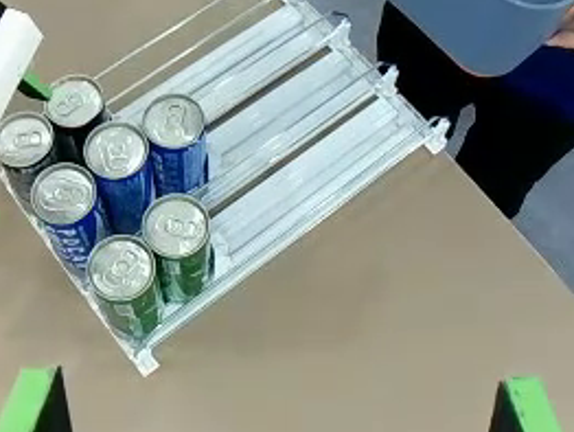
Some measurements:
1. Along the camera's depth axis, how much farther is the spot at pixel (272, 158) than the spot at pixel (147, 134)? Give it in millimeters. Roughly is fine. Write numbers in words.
One hundred forty-eight millimetres.
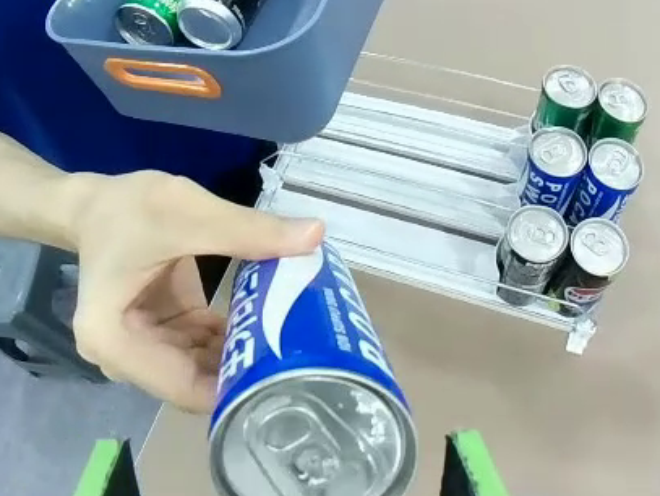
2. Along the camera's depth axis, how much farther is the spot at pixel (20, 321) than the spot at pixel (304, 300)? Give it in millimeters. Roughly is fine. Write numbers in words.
One thousand ten millimetres.
